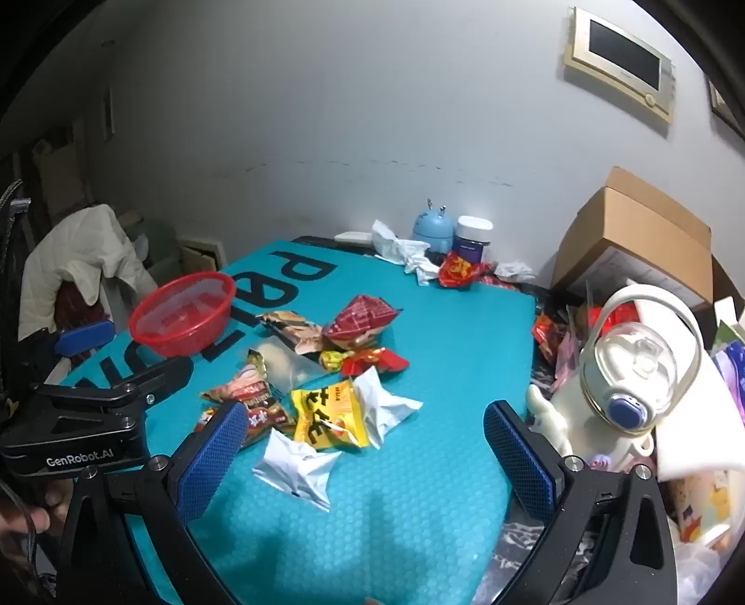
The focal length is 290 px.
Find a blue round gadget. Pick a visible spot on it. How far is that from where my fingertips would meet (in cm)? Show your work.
Where the fingertips would meet: pixel (369, 397), depth: about 12.9 cm
Blue round gadget: pixel (433, 227), depth: about 50.4 cm
Ahead = object depth - fingertip depth = 50.4 - 12.9 = 37.5 cm
Right of the fingertips: about 12.2 cm
Down from the fingertips: about -20.4 cm
Straight-line distance = sqrt(ahead^2 + right^2 + down^2) = sqrt(37.5^2 + 12.2^2 + (-20.4)^2) = 44.4 cm
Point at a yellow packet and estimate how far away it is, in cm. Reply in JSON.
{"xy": [329, 412], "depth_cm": 24.3}
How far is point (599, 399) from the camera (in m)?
0.134
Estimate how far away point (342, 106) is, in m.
0.505
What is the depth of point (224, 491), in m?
0.202
